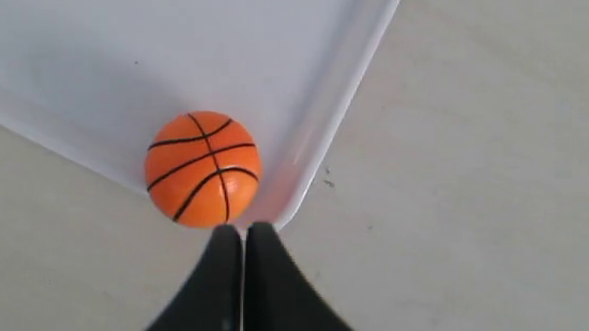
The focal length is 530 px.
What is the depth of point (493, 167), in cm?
31.1
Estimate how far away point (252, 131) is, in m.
0.311
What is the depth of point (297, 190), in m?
0.303
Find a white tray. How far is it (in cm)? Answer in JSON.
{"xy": [119, 16], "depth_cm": 31.8}
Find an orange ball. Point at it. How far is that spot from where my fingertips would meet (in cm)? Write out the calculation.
Where the fingertips would meet: at (242, 262), depth ≈ 12.0 cm
Orange ball: at (201, 166), depth ≈ 24.8 cm
Ahead = object depth - fingertip depth = 24.8 - 12.0 = 12.8 cm
Right of the fingertips ≈ -2.0 cm
Down from the fingertips ≈ -1.1 cm
Distance = √(ahead² + right² + down²) = √(12.8² + (-2.0)² + (-1.1)²) = 13.0 cm
